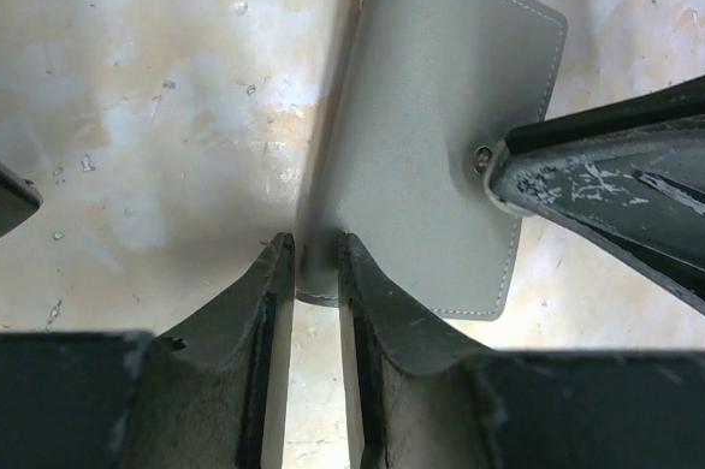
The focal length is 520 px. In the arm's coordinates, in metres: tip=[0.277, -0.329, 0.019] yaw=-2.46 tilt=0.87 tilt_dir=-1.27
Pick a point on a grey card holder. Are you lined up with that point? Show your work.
Grey card holder: pixel (460, 41)
Spot straight below the gripper: (309, 245)
Offset right in the image ≈ 0.044 m
Offset up in the image ≈ 0.061 m
Image right, in the arm's axes = (cos(yaw), sin(yaw)) = (cos(-2.46), sin(-2.46)) = (-0.777, -0.630)
Image up, in the arm's axes = (-sin(yaw), cos(yaw)) = (0.630, -0.777)
Move = offset right × image right + offset up × image up = 0.044 × (-0.777, -0.630) + 0.061 × (0.630, -0.777) = (0.004, -0.075) m
Target = tip + move = (0.277, -0.329) + (0.004, -0.075) = (0.281, -0.404) m
Length of the move = √(0.004² + (-0.075)²) = 0.075 m
Lined up (within 0.02 m)? 0.075 ≥ 0.02, so no
